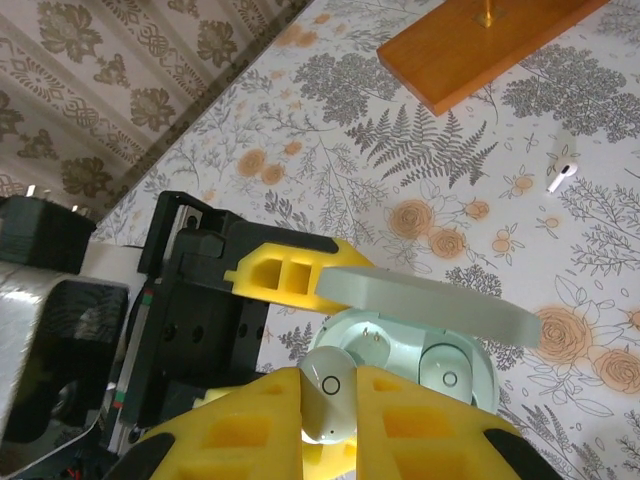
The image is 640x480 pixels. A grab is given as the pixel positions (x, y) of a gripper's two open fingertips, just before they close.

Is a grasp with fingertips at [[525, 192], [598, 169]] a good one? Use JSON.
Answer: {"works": false, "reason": "slips"}

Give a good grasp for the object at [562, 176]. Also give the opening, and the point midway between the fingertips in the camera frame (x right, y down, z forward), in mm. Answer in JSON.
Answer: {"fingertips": [[546, 169], [575, 190]], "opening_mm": 29, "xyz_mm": [195, -49, 317]}

